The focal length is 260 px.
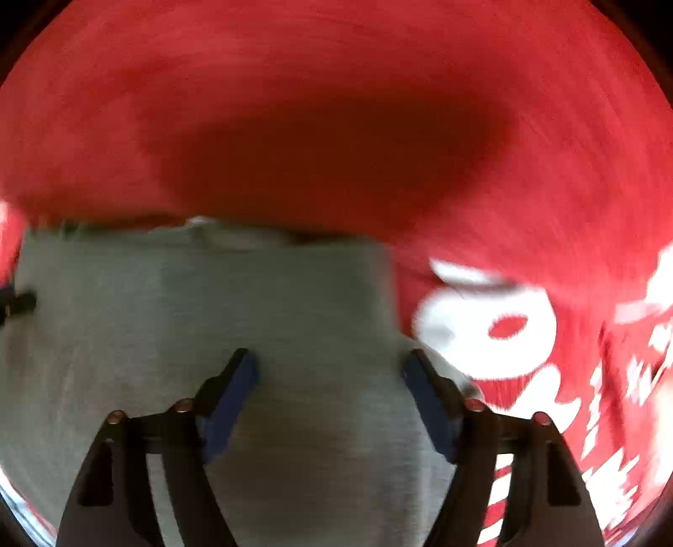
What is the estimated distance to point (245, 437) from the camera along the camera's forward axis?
11.1cm

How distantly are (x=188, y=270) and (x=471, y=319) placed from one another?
0.547 feet

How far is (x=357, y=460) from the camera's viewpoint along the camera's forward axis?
0.109 metres

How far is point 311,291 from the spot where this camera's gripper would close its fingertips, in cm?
3.5

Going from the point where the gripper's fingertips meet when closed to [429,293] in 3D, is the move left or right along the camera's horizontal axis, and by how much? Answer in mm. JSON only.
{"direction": "right", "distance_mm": 53}

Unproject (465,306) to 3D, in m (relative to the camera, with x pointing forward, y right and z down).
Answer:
(0.135, 0.078, 0.012)

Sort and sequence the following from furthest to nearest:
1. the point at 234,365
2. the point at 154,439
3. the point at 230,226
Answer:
the point at 230,226 → the point at 234,365 → the point at 154,439

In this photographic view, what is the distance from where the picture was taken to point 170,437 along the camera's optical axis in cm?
5.9

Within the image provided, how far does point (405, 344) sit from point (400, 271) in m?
0.039

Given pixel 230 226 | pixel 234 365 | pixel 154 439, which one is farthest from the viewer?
pixel 230 226

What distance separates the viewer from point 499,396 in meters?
0.129

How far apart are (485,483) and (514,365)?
0.124 metres

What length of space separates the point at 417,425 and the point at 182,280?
0.151m

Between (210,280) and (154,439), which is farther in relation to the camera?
(210,280)

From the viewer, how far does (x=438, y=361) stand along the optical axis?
125mm

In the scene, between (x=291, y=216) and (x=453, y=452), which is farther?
(x=291, y=216)

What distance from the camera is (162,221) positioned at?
0.138 metres

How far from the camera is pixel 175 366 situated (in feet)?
0.396

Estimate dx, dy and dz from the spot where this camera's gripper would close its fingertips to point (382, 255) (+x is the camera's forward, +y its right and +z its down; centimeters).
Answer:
(0.6, 2.7, -5.3)

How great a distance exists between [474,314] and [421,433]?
7.4 centimetres

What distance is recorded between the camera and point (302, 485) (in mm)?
105

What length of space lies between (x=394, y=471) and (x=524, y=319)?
129mm

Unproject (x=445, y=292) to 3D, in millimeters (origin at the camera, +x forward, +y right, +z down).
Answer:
(133, 64, 3)

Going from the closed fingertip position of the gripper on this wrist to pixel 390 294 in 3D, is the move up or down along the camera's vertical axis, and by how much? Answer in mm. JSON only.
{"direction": "up", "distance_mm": 32}

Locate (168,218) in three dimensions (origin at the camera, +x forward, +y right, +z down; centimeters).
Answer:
(13.6, -10.1, -4.3)

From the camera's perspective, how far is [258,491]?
10.3cm
